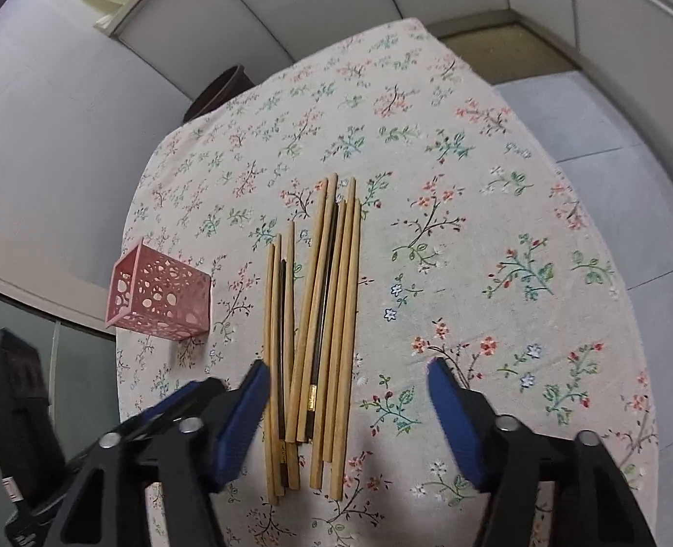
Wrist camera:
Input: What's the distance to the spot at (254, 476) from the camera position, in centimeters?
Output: Estimated at 20.9 cm.
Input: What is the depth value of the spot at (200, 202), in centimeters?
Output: 40.3 cm from the camera.
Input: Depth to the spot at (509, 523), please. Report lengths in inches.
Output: About 1.5 in from the camera.
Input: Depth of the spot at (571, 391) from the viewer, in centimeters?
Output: Around 12.5 cm.
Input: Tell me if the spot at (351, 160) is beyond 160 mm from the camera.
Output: yes
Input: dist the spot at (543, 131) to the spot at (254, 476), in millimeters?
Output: Around 793 mm, point to point.
